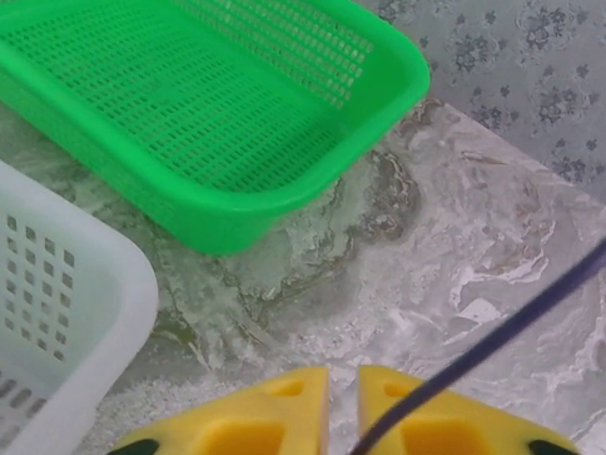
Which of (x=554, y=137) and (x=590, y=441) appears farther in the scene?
(x=554, y=137)

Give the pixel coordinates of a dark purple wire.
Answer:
[530, 307]

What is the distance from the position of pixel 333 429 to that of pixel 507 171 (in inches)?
12.74

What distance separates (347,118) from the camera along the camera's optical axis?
44.7 centimetres

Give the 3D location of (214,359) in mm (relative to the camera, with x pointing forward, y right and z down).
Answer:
(300, -52, 78)

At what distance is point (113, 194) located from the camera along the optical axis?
0.356 metres

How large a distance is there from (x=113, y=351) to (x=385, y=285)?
221 mm

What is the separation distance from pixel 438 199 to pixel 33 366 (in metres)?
0.326

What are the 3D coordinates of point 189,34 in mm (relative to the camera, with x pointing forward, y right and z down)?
(491, -113, -193)

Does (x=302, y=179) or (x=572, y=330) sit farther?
(x=572, y=330)

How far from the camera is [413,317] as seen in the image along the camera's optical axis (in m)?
0.351

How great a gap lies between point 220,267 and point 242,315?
0.126ft

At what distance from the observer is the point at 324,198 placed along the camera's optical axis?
0.402 m

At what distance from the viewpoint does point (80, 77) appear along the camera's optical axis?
16.32 inches

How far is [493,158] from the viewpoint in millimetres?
494

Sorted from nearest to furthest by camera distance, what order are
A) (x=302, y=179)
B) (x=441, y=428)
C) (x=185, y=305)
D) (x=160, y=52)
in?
(x=441, y=428), (x=302, y=179), (x=185, y=305), (x=160, y=52)

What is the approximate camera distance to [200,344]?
30.4 cm

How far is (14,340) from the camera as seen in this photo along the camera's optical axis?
26.9 cm
